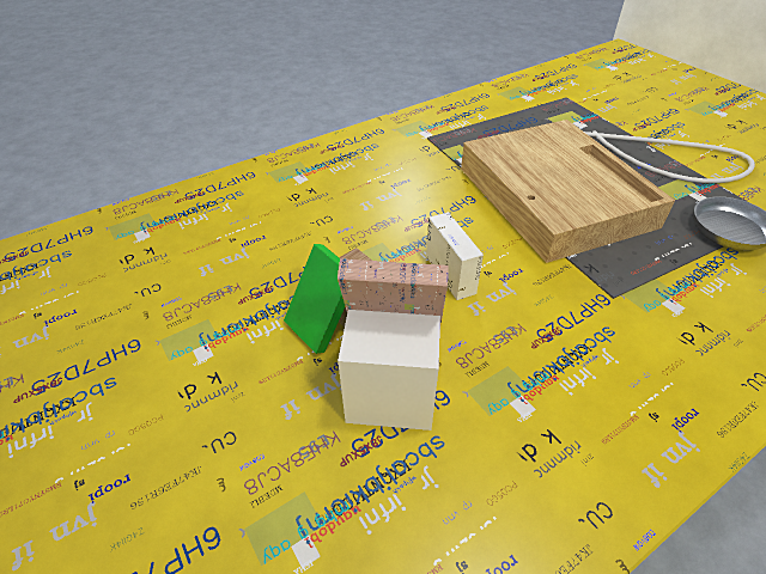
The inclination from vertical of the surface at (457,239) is 90 degrees.
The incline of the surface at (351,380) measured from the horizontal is 90 degrees.
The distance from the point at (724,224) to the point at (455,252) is 14.3 in.
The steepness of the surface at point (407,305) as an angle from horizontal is 70 degrees.
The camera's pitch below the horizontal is 46 degrees.
